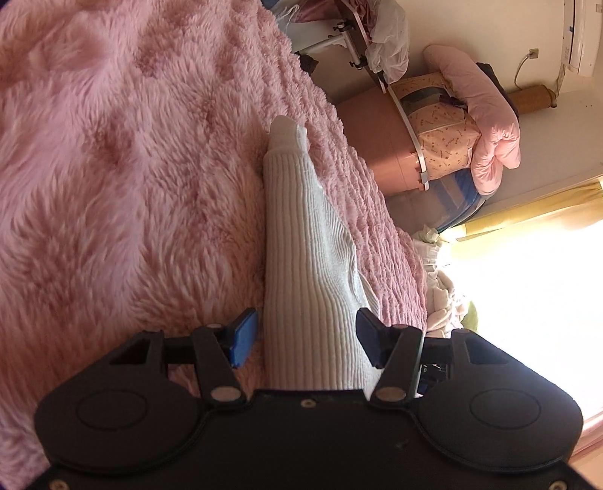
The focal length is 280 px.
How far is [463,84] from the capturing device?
1090 millimetres

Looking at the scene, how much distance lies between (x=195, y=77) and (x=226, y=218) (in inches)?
4.22

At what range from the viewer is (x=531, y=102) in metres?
1.399

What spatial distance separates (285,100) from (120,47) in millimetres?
284

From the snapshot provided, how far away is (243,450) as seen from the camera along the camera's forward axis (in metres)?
0.044

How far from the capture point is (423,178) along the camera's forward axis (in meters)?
1.367

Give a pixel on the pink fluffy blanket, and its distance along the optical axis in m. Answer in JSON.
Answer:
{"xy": [112, 169], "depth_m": 0.095}

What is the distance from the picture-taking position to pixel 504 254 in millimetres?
1471

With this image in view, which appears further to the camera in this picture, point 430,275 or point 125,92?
point 430,275

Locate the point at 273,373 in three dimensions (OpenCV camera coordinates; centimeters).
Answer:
(-2.2, 7.7, 15.7)

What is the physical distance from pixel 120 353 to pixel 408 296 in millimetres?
1059

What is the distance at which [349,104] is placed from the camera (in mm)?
1449

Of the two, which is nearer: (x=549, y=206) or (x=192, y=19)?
(x=192, y=19)

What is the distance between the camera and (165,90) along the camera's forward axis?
0.134m

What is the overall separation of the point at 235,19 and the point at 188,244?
31.5 centimetres

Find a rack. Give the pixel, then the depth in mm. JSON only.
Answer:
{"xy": [358, 38], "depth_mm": 982}

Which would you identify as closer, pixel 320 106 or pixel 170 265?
pixel 170 265

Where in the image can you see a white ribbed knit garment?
(301, 241)

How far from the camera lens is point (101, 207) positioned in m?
0.087

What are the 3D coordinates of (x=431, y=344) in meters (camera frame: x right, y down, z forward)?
(0.042, 0.034, 0.087)
